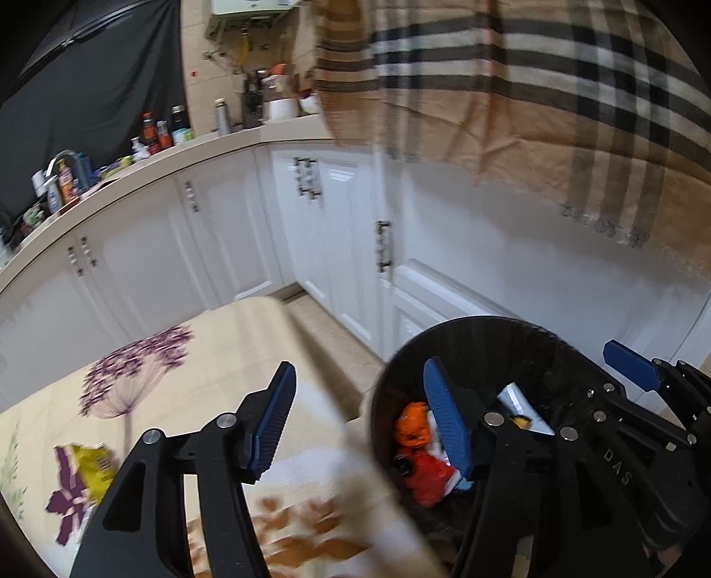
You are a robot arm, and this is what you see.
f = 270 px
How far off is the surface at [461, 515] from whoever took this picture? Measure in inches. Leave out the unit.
8.4
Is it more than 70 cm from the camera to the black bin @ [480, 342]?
nope
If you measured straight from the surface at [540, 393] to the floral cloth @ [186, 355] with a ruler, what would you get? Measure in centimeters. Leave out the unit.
44.1
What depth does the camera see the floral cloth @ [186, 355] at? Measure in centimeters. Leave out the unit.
21.7
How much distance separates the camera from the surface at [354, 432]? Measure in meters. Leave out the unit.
0.165
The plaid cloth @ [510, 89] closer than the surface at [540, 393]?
yep
